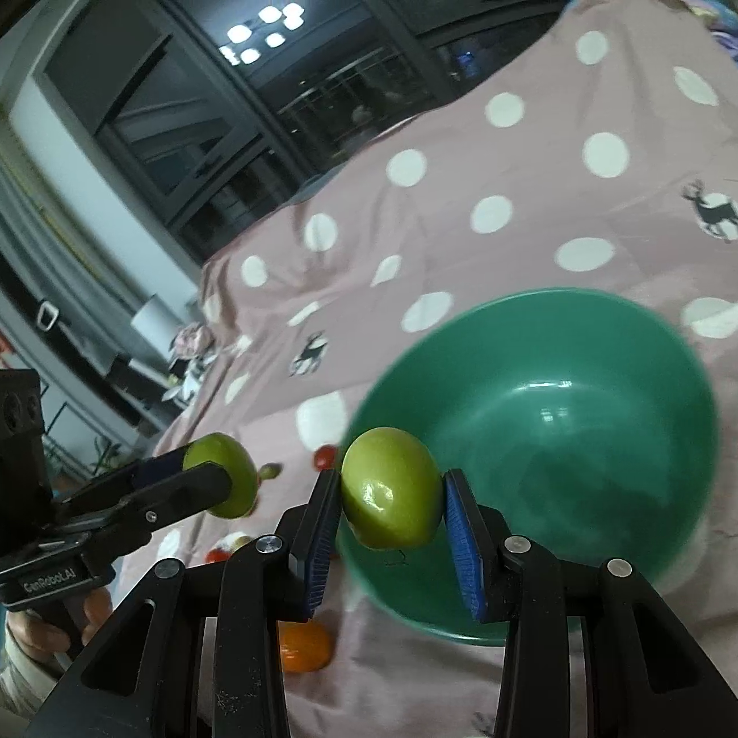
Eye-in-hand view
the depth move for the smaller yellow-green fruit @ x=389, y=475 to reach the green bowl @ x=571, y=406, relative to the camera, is farther
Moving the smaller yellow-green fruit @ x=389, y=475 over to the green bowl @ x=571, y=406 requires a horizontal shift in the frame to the right.
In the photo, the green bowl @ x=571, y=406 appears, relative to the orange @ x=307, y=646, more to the right.
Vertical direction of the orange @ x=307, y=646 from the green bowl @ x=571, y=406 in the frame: down
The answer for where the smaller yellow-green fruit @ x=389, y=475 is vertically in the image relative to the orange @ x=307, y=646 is up.
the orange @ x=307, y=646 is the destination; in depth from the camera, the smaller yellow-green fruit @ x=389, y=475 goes farther
